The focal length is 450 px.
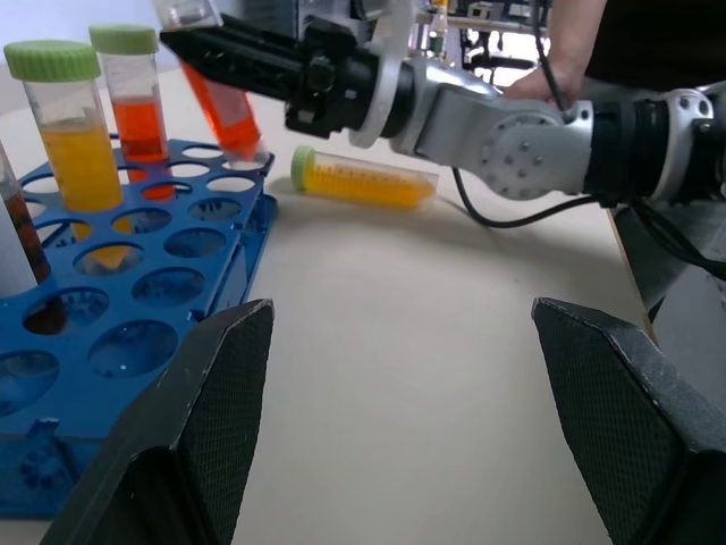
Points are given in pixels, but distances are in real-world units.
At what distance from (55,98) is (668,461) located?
250 mm

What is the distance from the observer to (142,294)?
0.19 m

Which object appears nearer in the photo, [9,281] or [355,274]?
[9,281]

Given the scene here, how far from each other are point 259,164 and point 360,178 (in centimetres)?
9.4

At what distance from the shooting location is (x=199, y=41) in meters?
0.23

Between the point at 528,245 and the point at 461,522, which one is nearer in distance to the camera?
the point at 461,522

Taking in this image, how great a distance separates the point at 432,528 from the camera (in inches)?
6.24

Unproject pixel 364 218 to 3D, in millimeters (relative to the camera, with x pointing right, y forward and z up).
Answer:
(1, 341, 43)

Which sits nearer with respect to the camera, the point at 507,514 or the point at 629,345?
the point at 629,345

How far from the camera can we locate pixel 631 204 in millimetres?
288

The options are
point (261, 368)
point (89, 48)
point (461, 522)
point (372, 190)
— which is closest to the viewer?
point (261, 368)

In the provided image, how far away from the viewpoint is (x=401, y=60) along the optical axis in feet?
0.85

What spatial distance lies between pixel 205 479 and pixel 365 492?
0.390 feet

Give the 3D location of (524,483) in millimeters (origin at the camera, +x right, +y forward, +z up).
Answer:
(64, 175, -82)

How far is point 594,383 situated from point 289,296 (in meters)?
0.20

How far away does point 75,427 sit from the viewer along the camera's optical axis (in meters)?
0.13

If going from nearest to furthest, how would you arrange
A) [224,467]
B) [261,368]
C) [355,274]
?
[224,467], [261,368], [355,274]

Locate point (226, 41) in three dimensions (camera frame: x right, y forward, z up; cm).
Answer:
(-7.4, 23.7, 12.6)

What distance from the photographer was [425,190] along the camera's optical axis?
14.21 inches

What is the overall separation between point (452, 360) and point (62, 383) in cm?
16.5

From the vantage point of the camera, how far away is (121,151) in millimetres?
287

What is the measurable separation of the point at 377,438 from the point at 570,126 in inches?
8.32

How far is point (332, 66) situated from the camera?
248 mm
